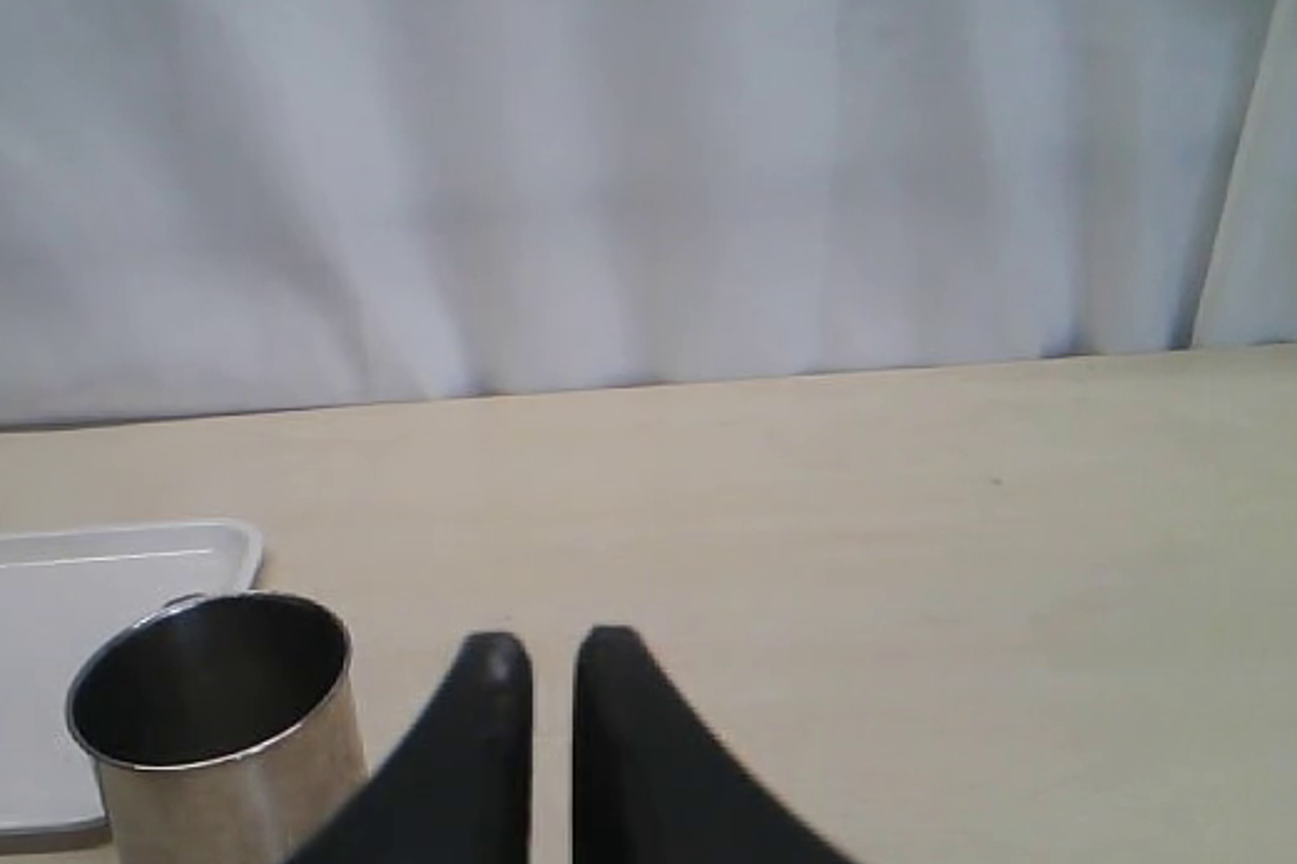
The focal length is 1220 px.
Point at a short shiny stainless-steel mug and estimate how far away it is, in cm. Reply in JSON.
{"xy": [210, 713], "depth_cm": 40.8}
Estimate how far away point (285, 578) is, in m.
0.56
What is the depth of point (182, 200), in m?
0.68
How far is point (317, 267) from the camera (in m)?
0.69
